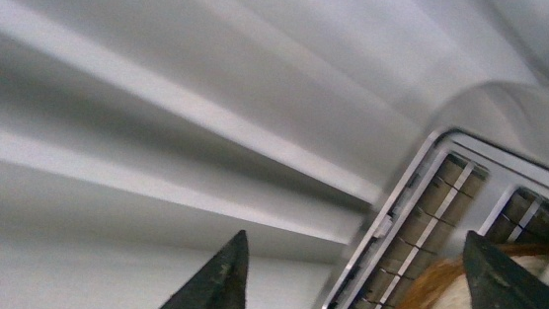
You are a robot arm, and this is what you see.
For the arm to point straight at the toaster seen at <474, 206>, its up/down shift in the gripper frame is 7.1 centimeters down.
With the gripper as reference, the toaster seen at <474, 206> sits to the right.
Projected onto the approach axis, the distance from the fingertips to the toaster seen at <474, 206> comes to 10.6 centimeters.
